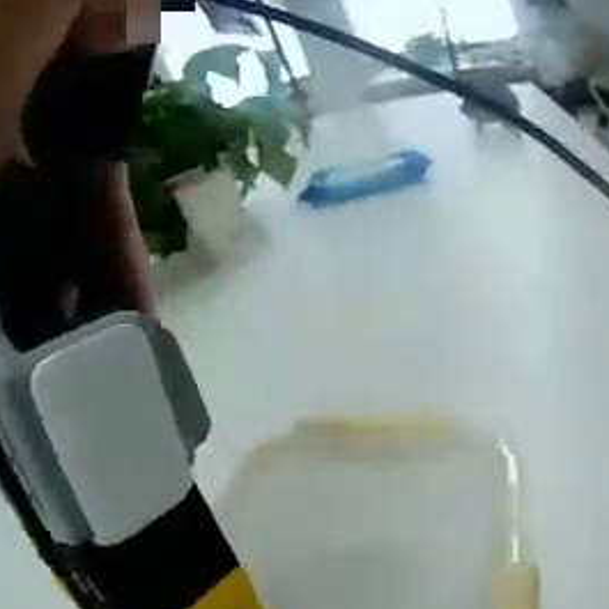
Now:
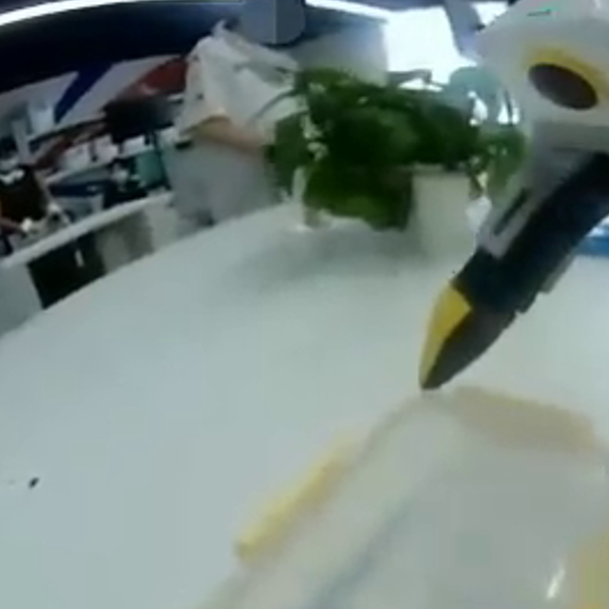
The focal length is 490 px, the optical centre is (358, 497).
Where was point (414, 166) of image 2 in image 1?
[173, 179]
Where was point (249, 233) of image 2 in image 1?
hidden
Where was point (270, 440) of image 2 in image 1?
hidden
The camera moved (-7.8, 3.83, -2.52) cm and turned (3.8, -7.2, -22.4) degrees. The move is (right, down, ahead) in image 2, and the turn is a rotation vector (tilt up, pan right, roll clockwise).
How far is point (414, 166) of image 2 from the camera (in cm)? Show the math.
In image 1: (173, 179)
Lens distortion: too large to triangulate
Depth ≈ 50.6 cm
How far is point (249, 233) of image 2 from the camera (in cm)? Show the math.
In image 1: hidden, so can't triangulate
Depth ≈ 89.5 cm
